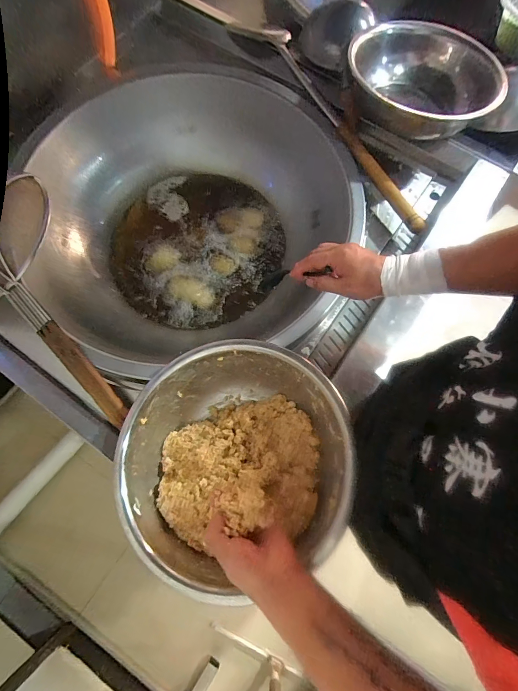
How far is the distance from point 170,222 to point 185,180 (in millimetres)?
138

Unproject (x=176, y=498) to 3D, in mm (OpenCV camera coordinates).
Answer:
(-134, 247, 553)

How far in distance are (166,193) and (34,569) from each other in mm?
1372

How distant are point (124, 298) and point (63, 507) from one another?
1.051m

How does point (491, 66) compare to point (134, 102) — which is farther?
point (134, 102)

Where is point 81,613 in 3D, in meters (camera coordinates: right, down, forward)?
(-0.623, 0.938, 1.200)

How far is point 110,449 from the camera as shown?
2.045 ft

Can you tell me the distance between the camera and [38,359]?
2.453 ft

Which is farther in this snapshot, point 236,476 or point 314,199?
point 314,199

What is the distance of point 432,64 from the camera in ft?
2.627

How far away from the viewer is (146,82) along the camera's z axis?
855mm

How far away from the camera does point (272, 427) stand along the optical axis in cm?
59.8

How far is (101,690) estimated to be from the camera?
3.342 feet

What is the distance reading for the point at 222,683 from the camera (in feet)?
3.868

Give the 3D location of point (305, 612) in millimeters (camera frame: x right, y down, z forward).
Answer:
(49, 279, 358)

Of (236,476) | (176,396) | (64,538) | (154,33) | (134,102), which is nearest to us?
(236,476)

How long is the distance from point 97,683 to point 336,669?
1153 mm

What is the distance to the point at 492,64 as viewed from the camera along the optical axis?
0.747m

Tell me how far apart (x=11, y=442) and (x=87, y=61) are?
137.3cm

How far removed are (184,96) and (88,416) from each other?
0.819 metres

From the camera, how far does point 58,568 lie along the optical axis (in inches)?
49.75

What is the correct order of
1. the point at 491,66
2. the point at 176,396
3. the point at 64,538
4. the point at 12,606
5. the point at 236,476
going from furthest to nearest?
the point at 64,538, the point at 12,606, the point at 491,66, the point at 176,396, the point at 236,476

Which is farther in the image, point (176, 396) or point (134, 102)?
point (134, 102)
